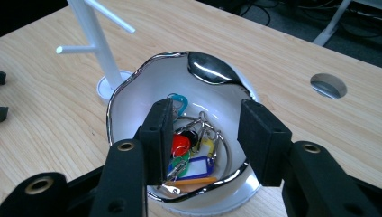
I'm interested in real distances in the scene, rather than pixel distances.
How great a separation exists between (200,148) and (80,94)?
0.21m

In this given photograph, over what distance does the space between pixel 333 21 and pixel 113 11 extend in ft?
4.68

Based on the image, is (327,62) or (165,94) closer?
(165,94)

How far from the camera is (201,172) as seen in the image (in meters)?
0.20

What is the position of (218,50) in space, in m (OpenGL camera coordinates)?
(0.049, 0.101, -0.342)

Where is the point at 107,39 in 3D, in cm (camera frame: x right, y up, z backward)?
(-15.8, 13.1, -37.1)

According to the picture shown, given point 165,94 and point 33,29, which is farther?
point 33,29

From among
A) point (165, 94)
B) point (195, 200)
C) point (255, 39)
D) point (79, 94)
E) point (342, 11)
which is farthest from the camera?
point (342, 11)

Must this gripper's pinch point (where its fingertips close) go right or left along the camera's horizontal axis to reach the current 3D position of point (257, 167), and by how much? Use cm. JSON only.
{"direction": "right", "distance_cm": 2.0}

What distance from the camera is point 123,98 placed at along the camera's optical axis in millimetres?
183

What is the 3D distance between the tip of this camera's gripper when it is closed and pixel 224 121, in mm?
109

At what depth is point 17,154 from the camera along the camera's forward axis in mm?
242

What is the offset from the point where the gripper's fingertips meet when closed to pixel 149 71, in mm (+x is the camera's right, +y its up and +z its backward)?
(-49, 42, -78)

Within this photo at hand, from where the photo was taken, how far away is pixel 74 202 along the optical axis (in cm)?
6.1

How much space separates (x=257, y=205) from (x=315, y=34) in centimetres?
158.2

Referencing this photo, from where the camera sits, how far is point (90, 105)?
0.28 m

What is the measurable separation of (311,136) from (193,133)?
15.1cm

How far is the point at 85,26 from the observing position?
7.93 inches

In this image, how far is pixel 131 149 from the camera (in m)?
0.07

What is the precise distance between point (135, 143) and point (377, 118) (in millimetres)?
319

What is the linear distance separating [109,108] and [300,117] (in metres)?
0.23

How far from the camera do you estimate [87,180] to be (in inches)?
2.58

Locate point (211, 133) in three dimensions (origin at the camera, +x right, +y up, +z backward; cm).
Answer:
(2.3, -2.7, -21.6)

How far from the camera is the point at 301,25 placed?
1448 millimetres

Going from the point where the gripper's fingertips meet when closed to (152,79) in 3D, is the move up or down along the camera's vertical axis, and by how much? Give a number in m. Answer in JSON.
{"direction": "up", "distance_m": 0.036}

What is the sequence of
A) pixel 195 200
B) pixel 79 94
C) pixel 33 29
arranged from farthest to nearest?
1. pixel 33 29
2. pixel 79 94
3. pixel 195 200
